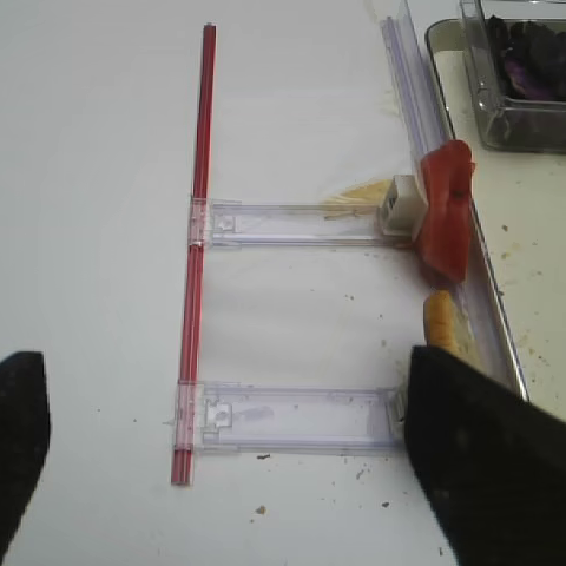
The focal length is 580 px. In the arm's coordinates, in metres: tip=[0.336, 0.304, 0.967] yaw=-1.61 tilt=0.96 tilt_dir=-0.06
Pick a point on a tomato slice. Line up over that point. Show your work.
Tomato slice: at (443, 238)
Where the gripper would land: (213, 540)
Gap right in the image ≈ 0.140 m
Gap up in the image ≈ 0.159 m
Image right, in the arm's axes = (cos(yaw), sin(yaw)) = (cos(-1.61), sin(-1.61)) = (-0.039, -0.999)
Image up, in the arm's axes = (-sin(yaw), cos(yaw)) = (0.999, -0.039)
Move = gap right * image right + gap up * image up = 0.140 * (-0.039, -0.999) + 0.159 * (0.999, -0.039) = (0.153, -0.146) m
Target = tip + move = (0.336, 0.304) + (0.153, -0.146) = (0.489, 0.158) m
Distance to move = sqrt(0.153^2 + (-0.146)^2) = 0.211 m
Already lined up (within 0.02 m)? 0.211 >= 0.02, so no
